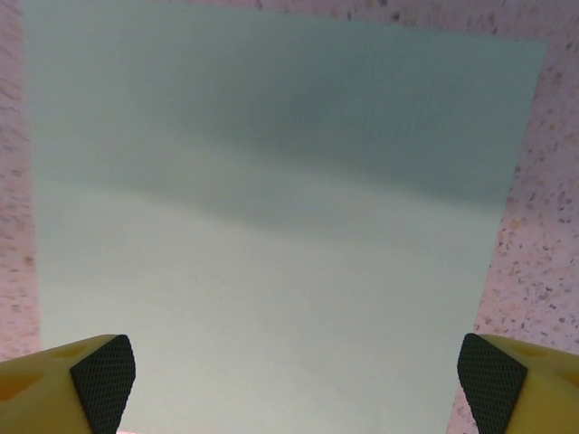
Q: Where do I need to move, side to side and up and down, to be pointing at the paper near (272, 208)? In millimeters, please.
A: Adjust 9 mm to the left and 14 mm up.
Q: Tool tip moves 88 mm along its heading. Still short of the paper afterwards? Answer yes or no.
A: No
